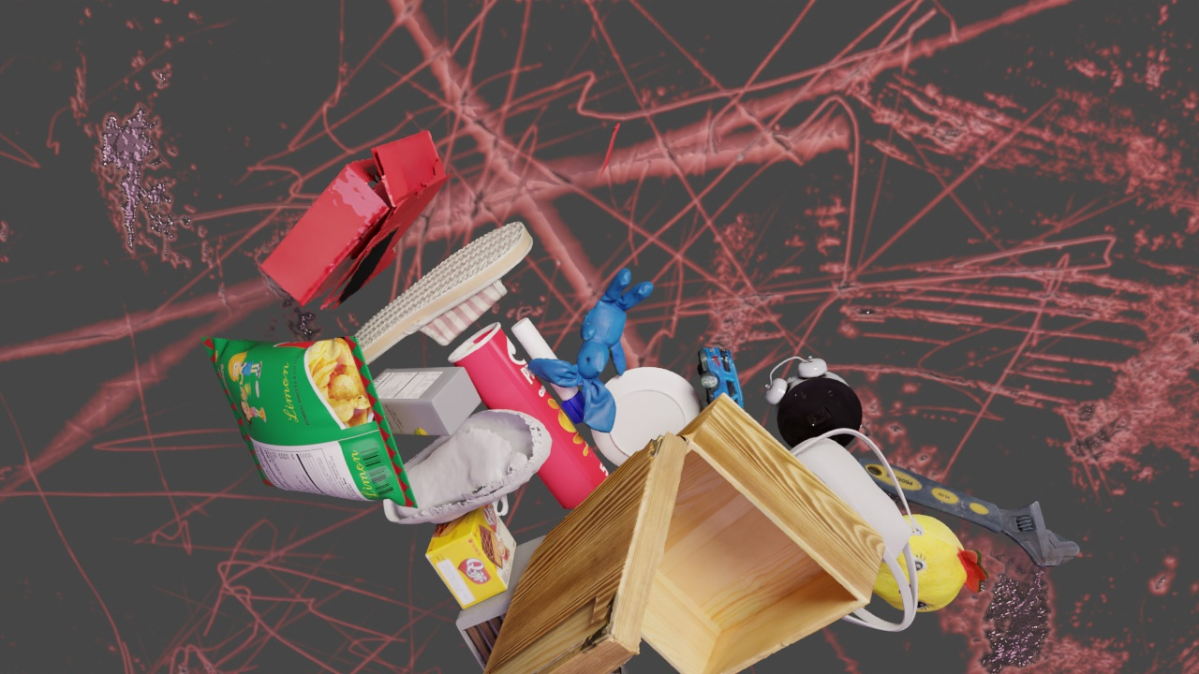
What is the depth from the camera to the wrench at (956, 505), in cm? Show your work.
Edges: (861, 459), (1074, 558)
Actual size across the view ≈ 27.4 cm
Size in pixels = sqrt((1074 - 861)^2 + (558 - 459)^2) = 235 px
Focal length ≈ 860 px
Depth = focal length * actual size / size in pixels = 860 * 27.4 / 235 = 100.3 cm
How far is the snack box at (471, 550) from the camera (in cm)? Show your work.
Edges: (455, 519), (494, 596)
Actual size across the view ≈ 10.2 cm
Size in pixels = sqrt((494 - 455)^2 + (596 - 519)^2) = 86 px
Depth = focal length * actual size / size in pixels = 860 * 10.2 / 86 = 102.0 cm
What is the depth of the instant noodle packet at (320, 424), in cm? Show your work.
Edges: (204, 339), (415, 504)
Actual size across the view ≈ 28.8 cm
Size in pixels = sqrt((415 - 204)^2 + (504 - 339)^2) = 268 px
Depth = focal length * actual size / size in pixels = 860 * 28.8 / 268 = 92.4 cm
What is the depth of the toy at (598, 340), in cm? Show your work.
Edges: (624, 267), (579, 424)
Actual size across the view ≈ 17.9 cm
Size in pixels = sqrt((624 - 579)^2 + (424 - 267)^2) = 163 px
Depth = focal length * actual size / size in pixels = 860 * 17.9 / 163 = 94.4 cm
